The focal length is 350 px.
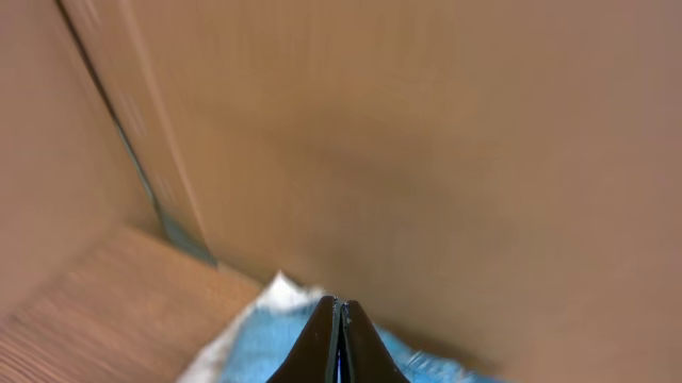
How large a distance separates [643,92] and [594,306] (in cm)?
14.4

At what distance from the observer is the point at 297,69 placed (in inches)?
7.54

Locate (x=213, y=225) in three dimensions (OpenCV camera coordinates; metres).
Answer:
(-0.143, 0.036, 0.385)

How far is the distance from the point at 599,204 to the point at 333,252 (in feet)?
0.648

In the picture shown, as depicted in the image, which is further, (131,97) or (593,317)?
(131,97)

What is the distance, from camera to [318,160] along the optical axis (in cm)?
23.4

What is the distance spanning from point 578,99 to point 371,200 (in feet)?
0.429

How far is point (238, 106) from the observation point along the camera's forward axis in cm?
23.7

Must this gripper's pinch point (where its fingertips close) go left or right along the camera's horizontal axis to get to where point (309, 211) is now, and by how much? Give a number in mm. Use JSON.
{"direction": "left", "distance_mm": 25}

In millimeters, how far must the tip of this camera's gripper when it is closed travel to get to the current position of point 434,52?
118

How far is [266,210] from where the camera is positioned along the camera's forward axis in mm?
309

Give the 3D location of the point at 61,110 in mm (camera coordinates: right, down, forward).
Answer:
(-265, -78, 324)

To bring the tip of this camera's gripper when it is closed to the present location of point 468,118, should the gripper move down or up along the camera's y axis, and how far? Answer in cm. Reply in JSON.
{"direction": "up", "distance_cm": 6.9}

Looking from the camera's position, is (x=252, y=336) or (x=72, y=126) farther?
(x=72, y=126)

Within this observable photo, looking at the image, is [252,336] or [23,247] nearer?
[252,336]

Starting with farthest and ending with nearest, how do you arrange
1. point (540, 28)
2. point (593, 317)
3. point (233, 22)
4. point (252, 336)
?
point (252, 336)
point (593, 317)
point (233, 22)
point (540, 28)

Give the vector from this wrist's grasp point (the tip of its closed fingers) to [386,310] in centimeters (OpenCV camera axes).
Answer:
(4.4, 7.9, 23.6)

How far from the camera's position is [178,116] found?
283 millimetres

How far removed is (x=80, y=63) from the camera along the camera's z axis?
318mm

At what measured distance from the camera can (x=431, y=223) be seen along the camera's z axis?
225 millimetres

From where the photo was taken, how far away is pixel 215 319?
378 millimetres

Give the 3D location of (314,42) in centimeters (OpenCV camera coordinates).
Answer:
(-1.4, -7.6, 17.5)

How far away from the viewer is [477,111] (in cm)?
16.1

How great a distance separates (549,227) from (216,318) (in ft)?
1.109

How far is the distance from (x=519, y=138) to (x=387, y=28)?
0.079 m

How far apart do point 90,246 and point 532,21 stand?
49.1 cm

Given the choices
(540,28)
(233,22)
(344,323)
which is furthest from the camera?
(233,22)
